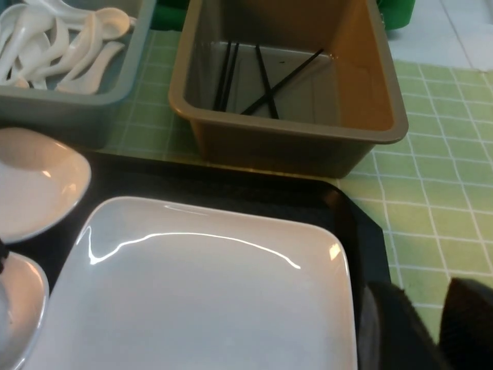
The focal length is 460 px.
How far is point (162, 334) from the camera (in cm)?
37.4
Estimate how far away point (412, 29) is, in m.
0.765
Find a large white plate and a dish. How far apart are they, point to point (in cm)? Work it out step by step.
Large white plate: pixel (198, 288), depth ≈ 40.3 cm
Dish: pixel (16, 294), depth ≈ 37.4 cm
Difference across the image ≈ 14.2 cm
Depth difference = 40.3 − 37.4 = 2.9 cm
Distance = √(difference across the image² + depth difference²) = √(14.2² + 2.9²) = 14.5 cm
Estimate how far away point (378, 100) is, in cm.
49.6
